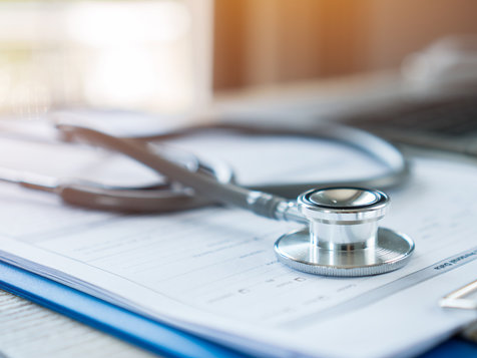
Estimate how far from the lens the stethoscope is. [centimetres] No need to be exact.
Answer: approx. 37cm
